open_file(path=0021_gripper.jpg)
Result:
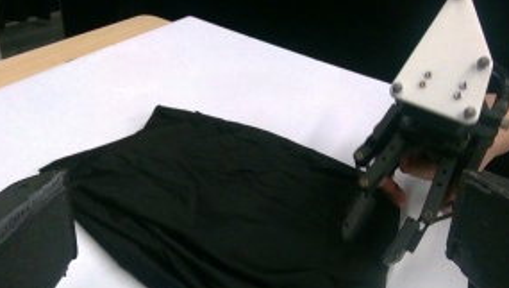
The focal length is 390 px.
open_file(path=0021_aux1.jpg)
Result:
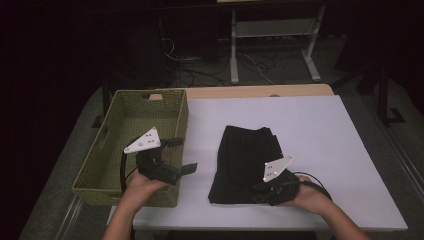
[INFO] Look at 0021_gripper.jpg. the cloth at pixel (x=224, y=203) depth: 32 cm
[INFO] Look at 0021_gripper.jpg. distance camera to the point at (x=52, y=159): 34 cm
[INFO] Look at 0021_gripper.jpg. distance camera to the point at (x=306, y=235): 31 cm
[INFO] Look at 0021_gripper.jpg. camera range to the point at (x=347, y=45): 102 cm
